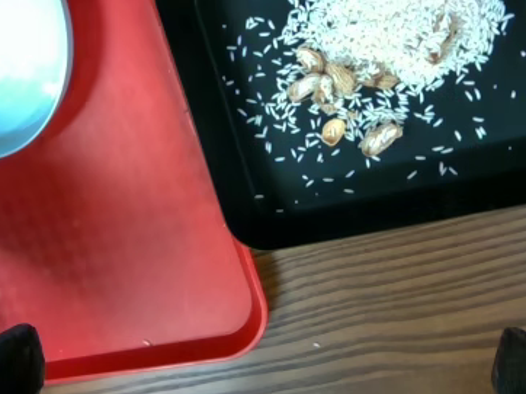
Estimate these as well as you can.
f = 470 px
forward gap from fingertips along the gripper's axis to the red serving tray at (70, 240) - 25 cm.
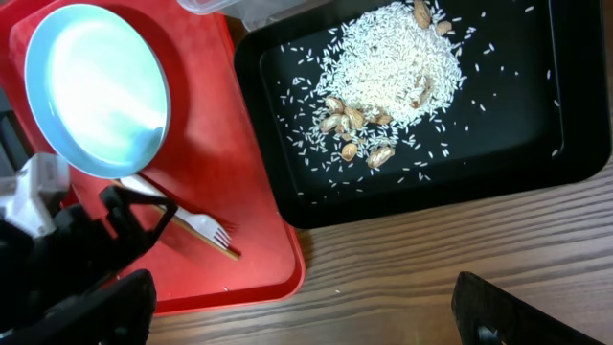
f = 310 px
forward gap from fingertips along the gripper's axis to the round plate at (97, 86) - 29 cm.
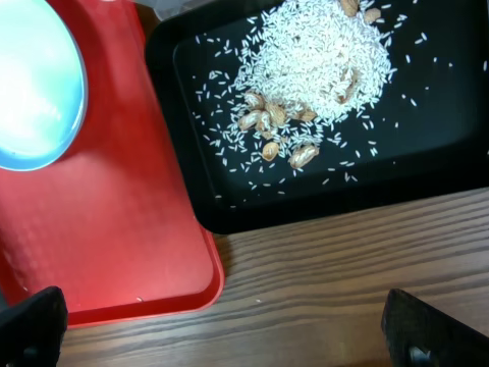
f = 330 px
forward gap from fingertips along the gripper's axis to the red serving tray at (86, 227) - 25 cm.
